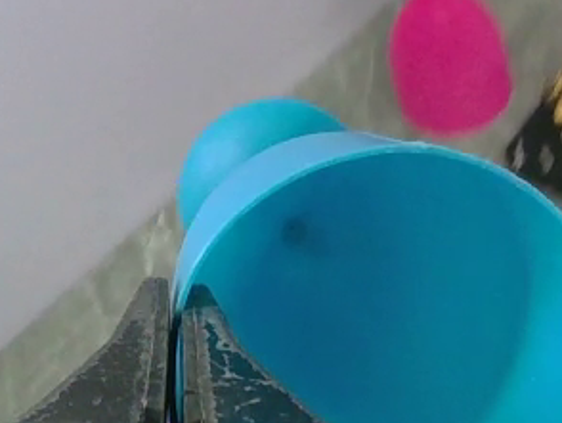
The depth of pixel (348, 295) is 19.2 centimeters.
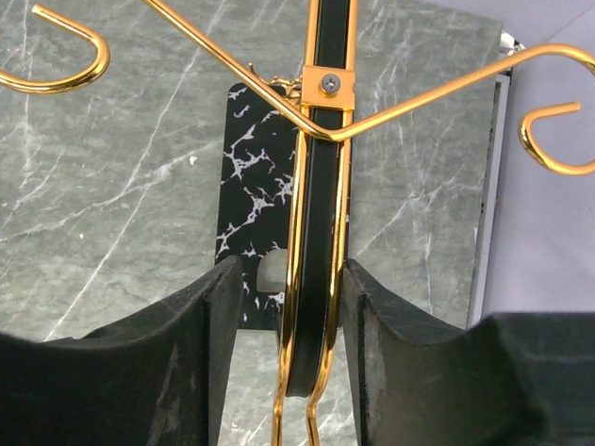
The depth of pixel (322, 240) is 13.6 centimeters.
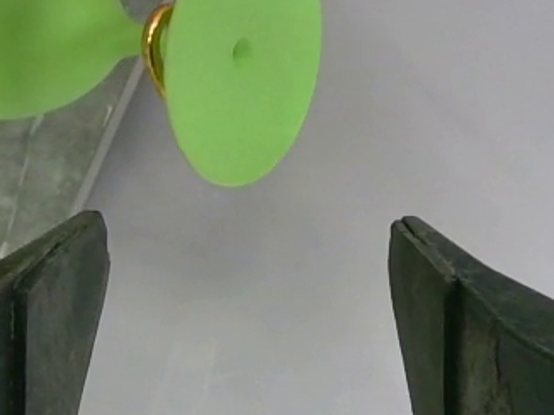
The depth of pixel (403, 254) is 13.2 centimeters.
